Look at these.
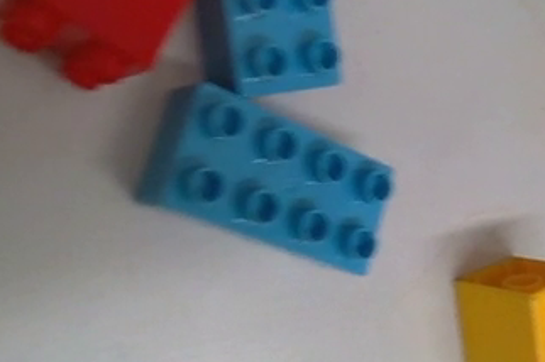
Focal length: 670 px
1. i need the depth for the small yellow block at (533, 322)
19.9 cm
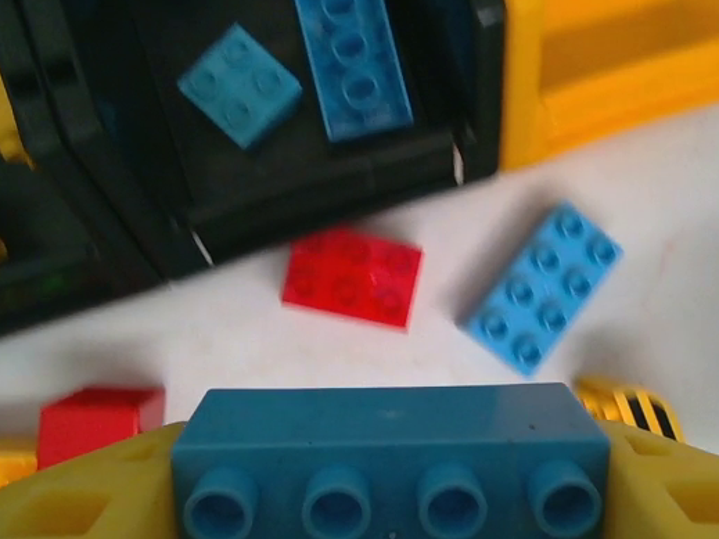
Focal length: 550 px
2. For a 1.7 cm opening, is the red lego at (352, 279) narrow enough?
no
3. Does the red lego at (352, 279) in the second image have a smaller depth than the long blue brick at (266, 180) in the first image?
no
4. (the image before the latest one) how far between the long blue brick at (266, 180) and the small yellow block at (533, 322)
9.8 cm
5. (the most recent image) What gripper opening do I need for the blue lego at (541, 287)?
3.2 cm
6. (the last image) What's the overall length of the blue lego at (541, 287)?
6.3 cm
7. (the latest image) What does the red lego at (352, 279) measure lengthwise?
4.7 cm
